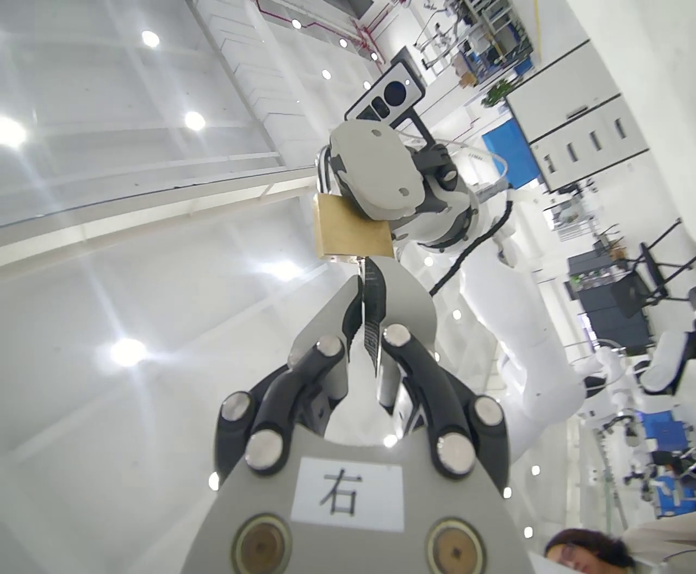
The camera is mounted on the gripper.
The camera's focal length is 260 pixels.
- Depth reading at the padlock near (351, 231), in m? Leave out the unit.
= 0.13
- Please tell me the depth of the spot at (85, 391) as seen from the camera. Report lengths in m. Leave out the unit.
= 1.83
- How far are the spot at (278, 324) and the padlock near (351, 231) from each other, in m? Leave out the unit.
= 3.24
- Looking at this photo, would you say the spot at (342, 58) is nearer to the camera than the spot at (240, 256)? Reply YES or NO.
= NO
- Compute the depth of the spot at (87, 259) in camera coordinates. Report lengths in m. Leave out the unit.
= 2.01
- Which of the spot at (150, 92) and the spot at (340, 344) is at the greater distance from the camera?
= spot at (150, 92)
